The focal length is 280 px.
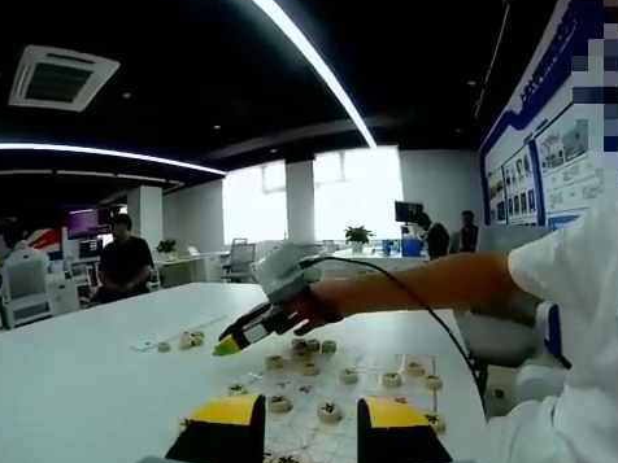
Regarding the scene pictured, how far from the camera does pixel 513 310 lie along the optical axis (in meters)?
1.026

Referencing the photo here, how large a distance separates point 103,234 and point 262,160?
12.036 feet

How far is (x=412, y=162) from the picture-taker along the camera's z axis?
4564 millimetres

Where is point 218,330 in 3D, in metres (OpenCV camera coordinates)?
(-0.208, 0.222, 0.579)

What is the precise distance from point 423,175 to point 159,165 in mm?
5189

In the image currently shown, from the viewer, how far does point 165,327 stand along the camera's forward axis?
588 mm

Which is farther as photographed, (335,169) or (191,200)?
(191,200)

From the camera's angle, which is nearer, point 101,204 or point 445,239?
point 445,239

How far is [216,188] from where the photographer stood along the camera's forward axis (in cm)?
606.7

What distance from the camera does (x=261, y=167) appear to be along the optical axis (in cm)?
573.8

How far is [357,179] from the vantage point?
193.34 inches

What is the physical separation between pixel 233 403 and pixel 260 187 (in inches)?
228.46

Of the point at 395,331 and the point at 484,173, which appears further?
the point at 484,173

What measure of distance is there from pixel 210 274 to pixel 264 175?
2.473 metres

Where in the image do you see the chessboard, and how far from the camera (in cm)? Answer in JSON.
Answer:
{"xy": [368, 387], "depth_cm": 31.4}

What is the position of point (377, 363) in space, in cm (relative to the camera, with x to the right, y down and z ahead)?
(10.7, 20.1, 38.1)

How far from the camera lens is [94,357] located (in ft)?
1.239

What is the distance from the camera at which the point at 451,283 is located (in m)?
0.382
